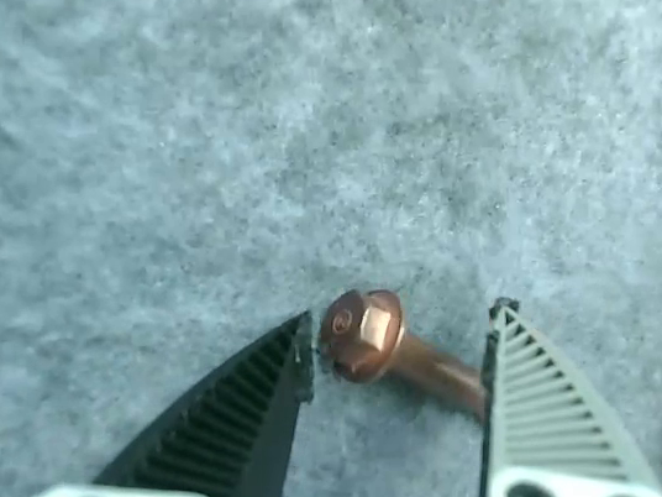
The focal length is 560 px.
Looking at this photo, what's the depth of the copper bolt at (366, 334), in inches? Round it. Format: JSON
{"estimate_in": 5}
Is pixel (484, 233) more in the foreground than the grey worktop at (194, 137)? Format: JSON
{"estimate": false}
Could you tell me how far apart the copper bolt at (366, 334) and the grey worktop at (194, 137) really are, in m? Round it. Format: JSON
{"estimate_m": 0.05}
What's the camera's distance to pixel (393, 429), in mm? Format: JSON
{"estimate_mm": 134}
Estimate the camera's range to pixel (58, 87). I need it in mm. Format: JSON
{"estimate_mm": 97}
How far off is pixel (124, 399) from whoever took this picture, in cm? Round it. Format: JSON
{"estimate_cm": 11}
